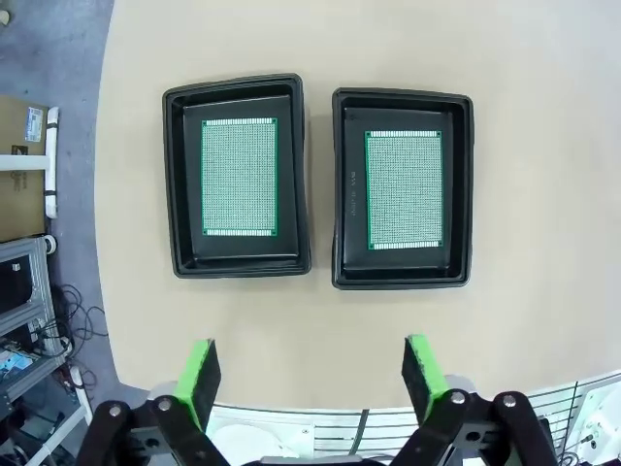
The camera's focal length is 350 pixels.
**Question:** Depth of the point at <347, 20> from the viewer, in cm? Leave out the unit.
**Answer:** 31.7

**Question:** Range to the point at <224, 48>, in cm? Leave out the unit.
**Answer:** 32.6

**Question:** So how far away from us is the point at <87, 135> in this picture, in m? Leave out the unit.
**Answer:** 1.181

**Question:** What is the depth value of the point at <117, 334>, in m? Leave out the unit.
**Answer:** 0.383

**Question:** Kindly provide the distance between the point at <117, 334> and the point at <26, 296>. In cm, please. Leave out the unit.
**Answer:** 118.8

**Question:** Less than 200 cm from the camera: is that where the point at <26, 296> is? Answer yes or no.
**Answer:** Yes

